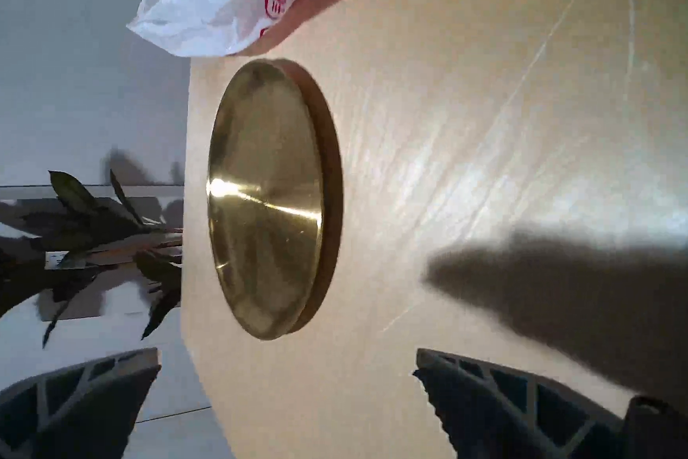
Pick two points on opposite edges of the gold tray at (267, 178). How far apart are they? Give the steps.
Real span ≈ 22.2 cm
Edges: (262, 60), (270, 339)
Span in the image = √((270 - 262)² + (339 - 60)²) = 279 px
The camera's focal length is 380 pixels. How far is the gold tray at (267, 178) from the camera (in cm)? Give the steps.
Distance = focal length × real span / span in the image = 380 × 22.2 / 279 = 30.2 cm
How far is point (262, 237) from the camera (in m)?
0.334
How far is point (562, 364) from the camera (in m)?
0.127
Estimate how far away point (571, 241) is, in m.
0.122
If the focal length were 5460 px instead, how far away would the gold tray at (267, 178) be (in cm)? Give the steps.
Distance = focal length × real span / span in the image = 5460 × 22.2 / 279 = 434.5 cm
